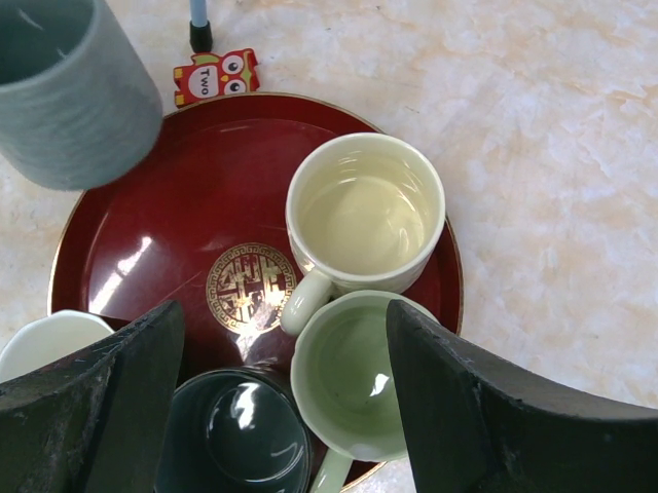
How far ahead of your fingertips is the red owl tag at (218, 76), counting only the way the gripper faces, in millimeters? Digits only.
265
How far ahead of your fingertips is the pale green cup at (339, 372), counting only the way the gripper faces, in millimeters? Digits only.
36
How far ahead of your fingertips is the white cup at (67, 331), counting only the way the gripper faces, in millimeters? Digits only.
38
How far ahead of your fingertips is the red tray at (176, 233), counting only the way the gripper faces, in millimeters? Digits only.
161
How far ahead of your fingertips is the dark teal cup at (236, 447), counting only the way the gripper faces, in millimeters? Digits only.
13
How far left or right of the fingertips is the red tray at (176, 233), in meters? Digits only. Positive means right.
-0.092
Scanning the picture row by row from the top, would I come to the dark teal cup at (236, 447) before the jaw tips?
no
